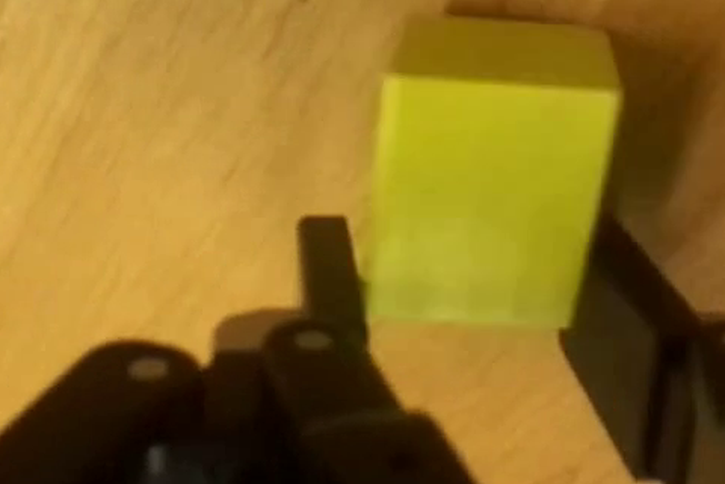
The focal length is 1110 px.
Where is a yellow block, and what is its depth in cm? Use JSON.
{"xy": [502, 86], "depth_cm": 13.3}
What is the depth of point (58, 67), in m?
0.19
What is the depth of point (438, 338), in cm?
18.5
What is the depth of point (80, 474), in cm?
10.2
